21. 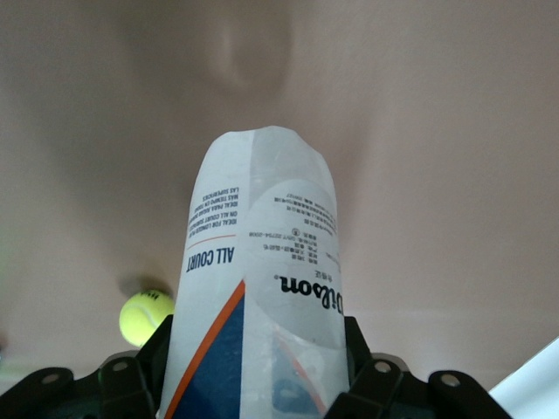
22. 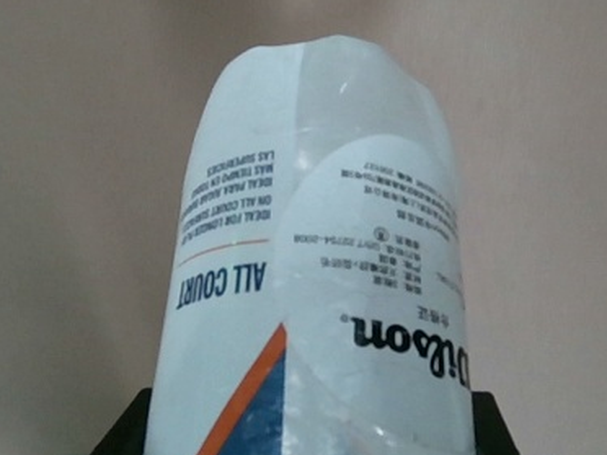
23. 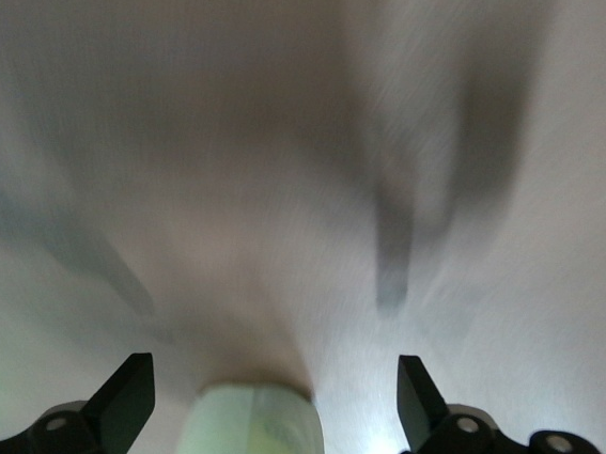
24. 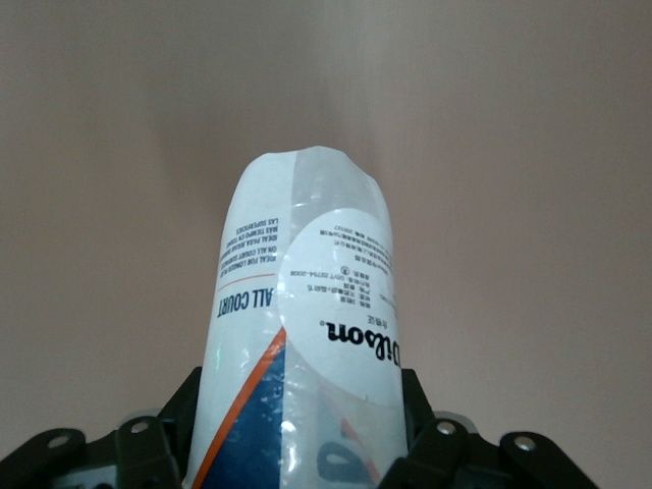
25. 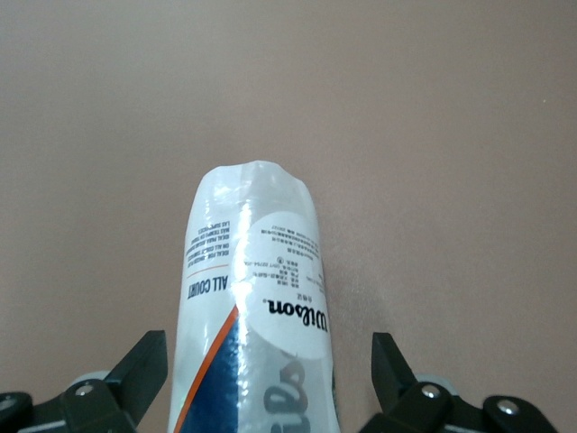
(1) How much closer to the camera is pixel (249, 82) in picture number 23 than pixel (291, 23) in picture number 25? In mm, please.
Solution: 247 millimeters
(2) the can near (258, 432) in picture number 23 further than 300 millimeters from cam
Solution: no
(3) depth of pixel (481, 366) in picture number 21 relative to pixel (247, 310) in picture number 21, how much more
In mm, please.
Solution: 542 millimeters
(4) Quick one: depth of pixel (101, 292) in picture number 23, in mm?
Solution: 159 millimeters
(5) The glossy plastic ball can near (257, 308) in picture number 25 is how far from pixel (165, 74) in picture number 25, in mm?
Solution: 294 millimeters
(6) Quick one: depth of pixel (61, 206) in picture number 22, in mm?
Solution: 334 millimeters
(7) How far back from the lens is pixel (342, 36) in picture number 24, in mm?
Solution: 274 millimeters
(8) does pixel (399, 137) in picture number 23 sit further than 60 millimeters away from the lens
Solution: yes
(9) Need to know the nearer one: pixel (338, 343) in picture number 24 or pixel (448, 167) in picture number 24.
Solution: pixel (338, 343) in picture number 24
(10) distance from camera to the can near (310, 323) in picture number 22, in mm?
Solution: 116 millimeters
